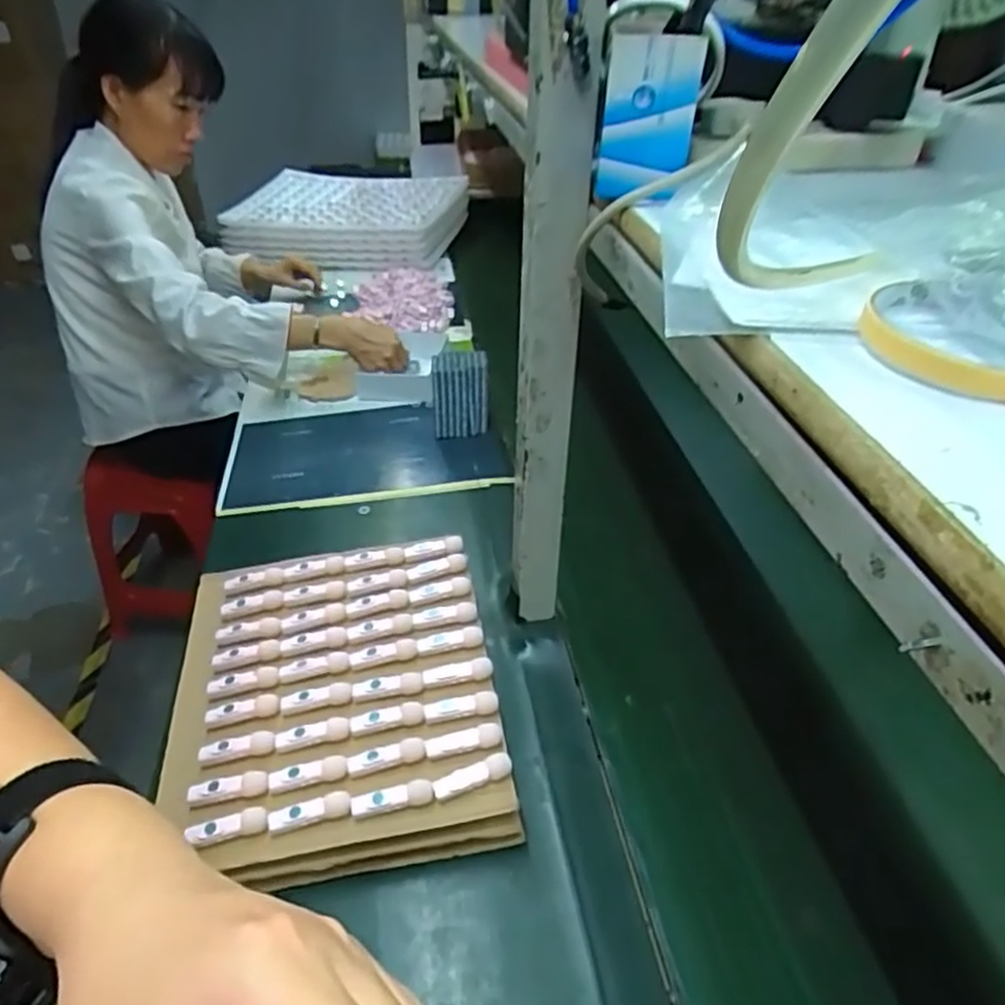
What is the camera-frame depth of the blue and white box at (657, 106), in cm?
42.8
